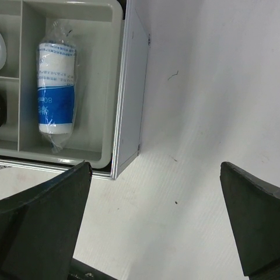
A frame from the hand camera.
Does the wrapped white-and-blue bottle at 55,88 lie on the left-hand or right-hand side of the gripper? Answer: left
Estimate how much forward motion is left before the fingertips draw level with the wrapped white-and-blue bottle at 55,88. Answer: 8.6 cm
